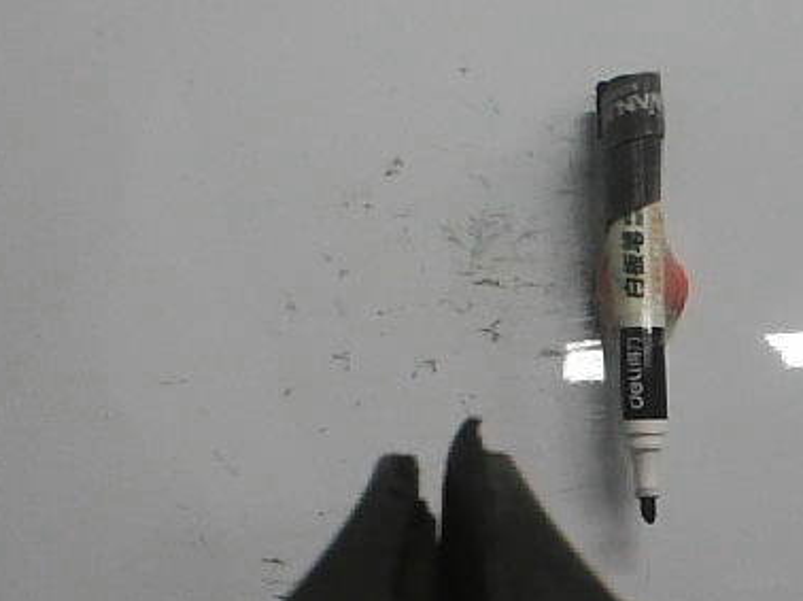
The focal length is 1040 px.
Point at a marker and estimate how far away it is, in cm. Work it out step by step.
Pixel: (644, 285)
Endpoints: (642, 73), (642, 514)
Span in pixels = 514 - 73 = 441 px
Actual span ≈ 13.6 cm
Distance = focal length * actual span / span in pixels = 1040 * 13.6 / 441 = 32.1 cm
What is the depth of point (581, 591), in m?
0.086
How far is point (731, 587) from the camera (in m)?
0.326
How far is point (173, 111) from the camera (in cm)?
35.7
